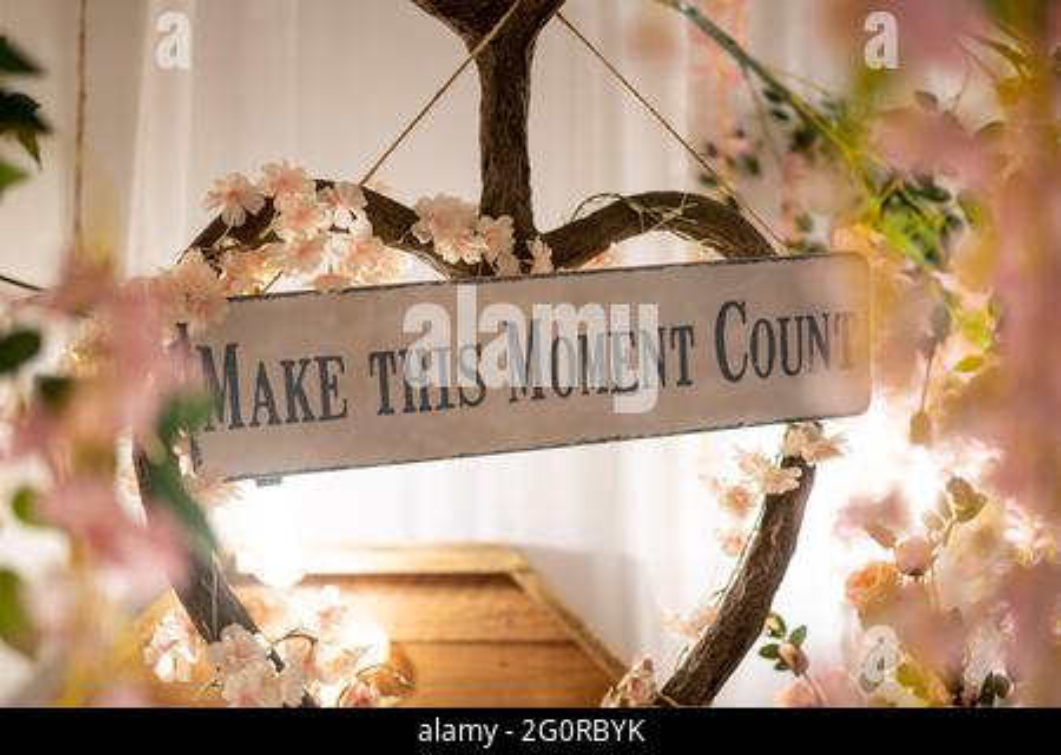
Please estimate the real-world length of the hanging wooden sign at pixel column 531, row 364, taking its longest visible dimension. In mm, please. 400 millimeters.
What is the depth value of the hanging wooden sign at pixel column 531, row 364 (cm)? 127.0 centimeters.
